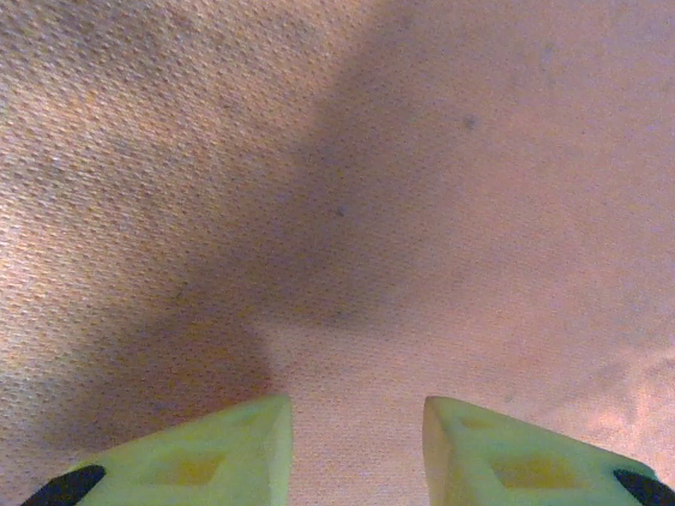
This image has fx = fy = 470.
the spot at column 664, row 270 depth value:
144 mm
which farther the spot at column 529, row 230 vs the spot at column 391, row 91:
the spot at column 529, row 230
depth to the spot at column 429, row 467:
87 mm
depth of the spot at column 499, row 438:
71 mm
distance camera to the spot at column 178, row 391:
96 mm
